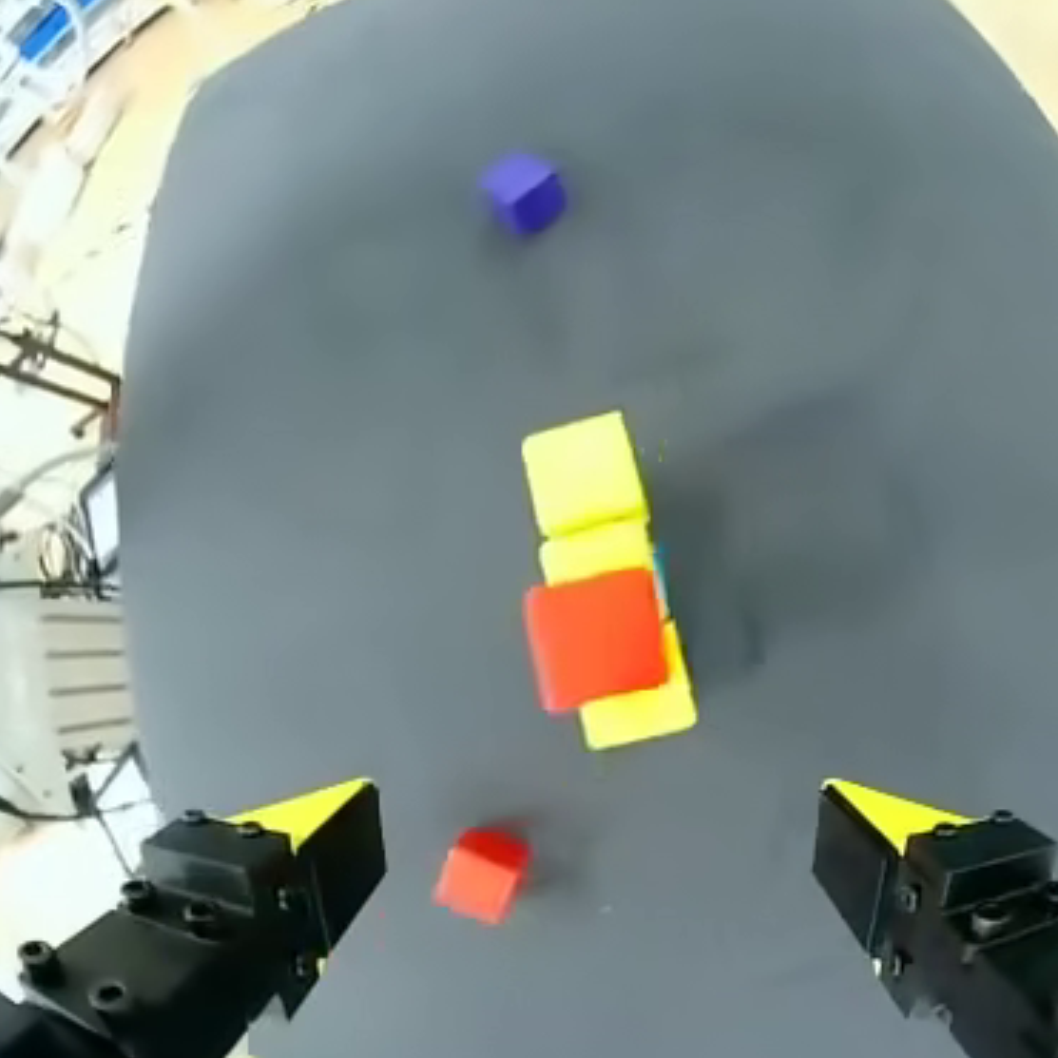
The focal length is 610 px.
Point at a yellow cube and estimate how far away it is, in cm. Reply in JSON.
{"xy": [580, 463], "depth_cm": 17.1}
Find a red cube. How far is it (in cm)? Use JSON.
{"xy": [591, 628], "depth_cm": 14.0}
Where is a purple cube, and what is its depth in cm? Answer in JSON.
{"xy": [523, 186], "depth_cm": 24.5}
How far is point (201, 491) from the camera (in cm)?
29.3
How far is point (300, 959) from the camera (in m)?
0.064
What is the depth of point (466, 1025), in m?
0.257
